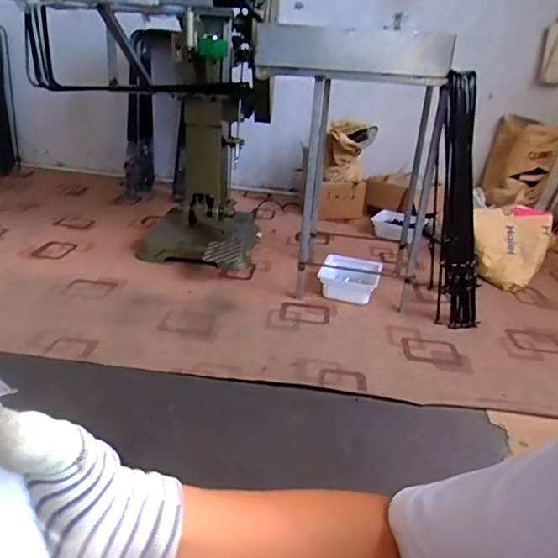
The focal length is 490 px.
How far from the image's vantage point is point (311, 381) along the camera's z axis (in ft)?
4.552

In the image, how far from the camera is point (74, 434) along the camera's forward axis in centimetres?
22.6

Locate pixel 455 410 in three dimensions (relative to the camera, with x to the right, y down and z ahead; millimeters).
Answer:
(462, 344, 1277)

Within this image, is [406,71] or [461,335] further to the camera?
[461,335]

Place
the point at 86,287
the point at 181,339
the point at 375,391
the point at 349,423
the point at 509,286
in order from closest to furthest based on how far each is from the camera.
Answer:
the point at 349,423, the point at 375,391, the point at 181,339, the point at 86,287, the point at 509,286

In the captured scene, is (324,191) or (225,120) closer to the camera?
(225,120)

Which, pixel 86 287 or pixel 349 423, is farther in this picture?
pixel 86 287

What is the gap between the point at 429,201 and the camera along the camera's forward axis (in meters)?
2.008

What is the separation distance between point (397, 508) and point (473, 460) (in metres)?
0.953

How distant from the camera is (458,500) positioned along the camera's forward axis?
27.2 centimetres

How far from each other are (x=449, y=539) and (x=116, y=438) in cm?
89.6

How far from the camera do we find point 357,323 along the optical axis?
5.692 feet

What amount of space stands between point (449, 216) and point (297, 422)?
1.130 metres

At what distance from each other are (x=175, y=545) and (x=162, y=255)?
190.6 centimetres

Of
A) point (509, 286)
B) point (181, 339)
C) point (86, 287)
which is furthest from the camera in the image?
point (509, 286)

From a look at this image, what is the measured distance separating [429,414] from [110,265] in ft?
4.494

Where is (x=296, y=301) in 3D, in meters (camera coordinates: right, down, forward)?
(0.064, 0.083, 1.814)

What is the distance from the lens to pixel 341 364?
1.460 m

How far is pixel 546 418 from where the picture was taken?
1271 mm

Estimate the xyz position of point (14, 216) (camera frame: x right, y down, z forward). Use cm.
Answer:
(-133.0, -31.5, 245.7)

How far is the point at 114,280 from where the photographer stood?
188.7cm

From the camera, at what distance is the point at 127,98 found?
267.6cm

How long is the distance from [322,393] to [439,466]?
1.112 feet
